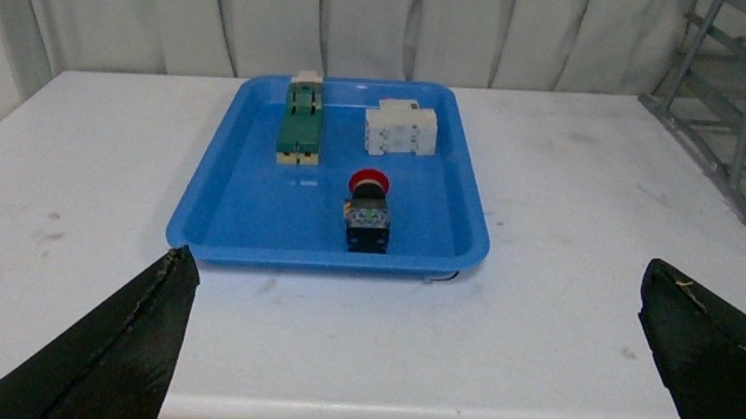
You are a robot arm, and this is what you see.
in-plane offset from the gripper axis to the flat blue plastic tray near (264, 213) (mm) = 96 to the left / 245 down
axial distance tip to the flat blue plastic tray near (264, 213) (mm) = 329
